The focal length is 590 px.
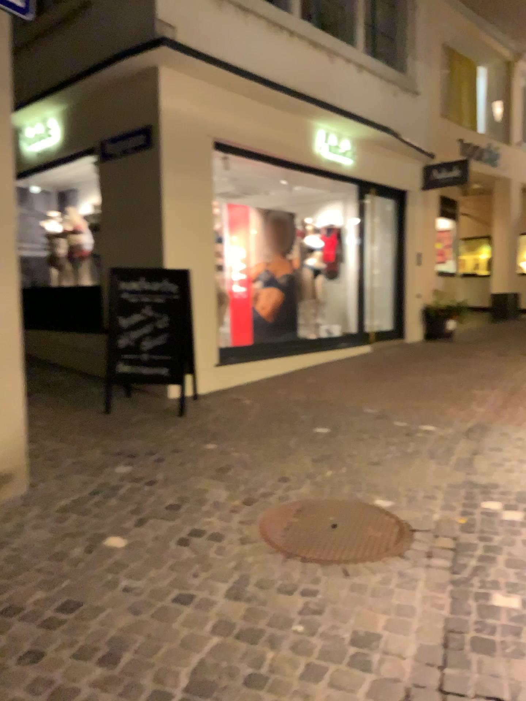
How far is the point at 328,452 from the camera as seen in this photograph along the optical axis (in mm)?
3988

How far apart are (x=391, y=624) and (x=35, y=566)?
1.49 meters

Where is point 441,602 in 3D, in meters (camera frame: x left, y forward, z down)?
(-0.67, 2.22, 0.98)

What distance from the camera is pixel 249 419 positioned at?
4.73 meters

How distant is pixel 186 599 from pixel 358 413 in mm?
2878

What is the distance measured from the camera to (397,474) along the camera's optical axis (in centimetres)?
359

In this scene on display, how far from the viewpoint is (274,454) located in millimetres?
3928

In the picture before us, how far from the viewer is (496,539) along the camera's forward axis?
2.69m

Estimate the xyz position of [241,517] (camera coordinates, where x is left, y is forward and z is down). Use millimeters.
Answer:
(105, 2998, 887)

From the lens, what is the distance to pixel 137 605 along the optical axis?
2219 mm

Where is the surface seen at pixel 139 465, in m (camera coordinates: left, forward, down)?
(0.76, 3.70, 0.77)

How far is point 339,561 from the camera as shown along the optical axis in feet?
8.38

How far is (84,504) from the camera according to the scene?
3137mm

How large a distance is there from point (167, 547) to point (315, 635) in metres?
0.89

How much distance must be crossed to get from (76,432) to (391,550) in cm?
259

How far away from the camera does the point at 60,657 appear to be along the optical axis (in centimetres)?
193

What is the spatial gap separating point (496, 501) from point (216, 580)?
1.59 m
